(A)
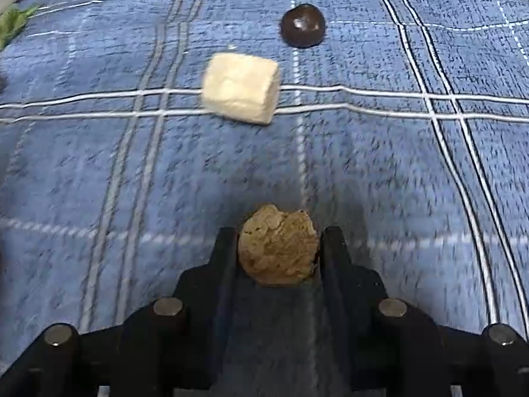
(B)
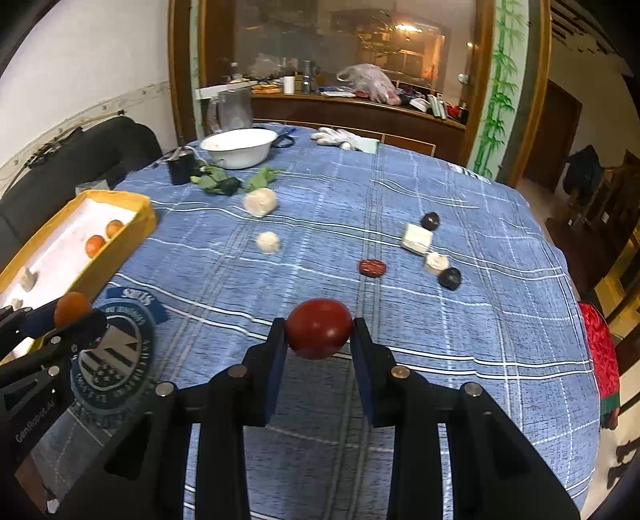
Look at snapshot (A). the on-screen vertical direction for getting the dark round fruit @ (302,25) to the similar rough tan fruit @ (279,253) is down
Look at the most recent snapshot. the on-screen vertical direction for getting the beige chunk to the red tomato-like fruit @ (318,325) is down
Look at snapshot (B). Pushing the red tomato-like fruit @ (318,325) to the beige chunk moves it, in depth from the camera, farther
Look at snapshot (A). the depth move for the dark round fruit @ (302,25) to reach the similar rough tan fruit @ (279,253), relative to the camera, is closer
